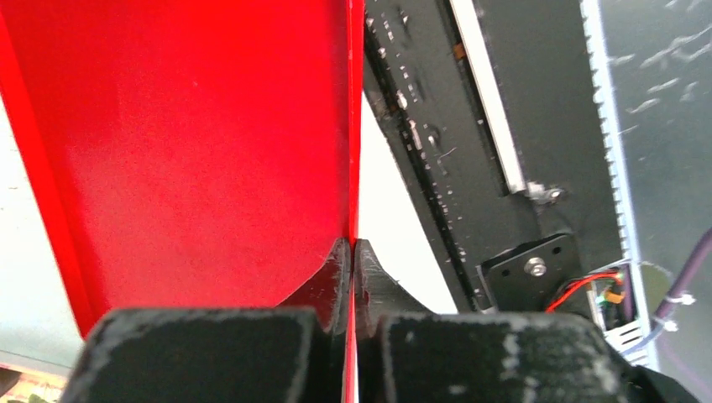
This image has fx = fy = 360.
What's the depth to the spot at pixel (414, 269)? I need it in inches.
10.6 inches
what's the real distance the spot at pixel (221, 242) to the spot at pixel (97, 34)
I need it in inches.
4.8 inches
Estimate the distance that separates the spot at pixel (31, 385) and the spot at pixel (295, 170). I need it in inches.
10.8 inches
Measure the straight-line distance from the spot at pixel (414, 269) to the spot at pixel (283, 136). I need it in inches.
5.7 inches
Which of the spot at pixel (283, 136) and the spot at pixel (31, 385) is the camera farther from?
The spot at pixel (31, 385)
